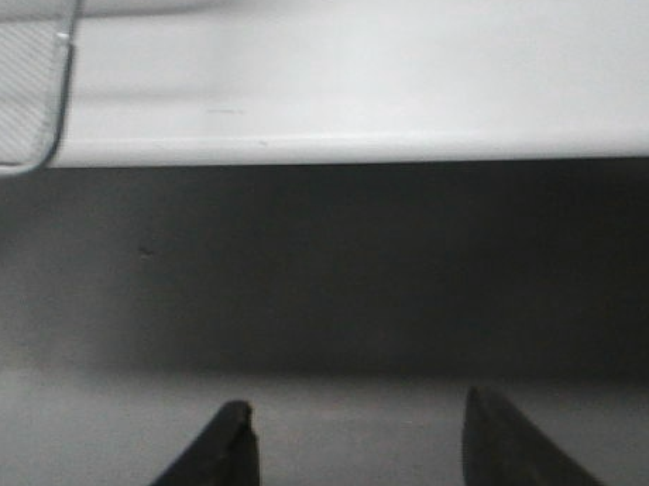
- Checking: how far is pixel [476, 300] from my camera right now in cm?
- 108.6 cm
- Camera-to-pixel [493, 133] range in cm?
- 35.9 cm
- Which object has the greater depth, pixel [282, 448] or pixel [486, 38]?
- pixel [282, 448]
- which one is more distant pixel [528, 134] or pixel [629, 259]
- pixel [629, 259]
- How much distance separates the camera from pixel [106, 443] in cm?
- 114.5 cm
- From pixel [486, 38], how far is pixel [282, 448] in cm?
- 85.3 cm
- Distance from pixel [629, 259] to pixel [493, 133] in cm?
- 77.8 cm
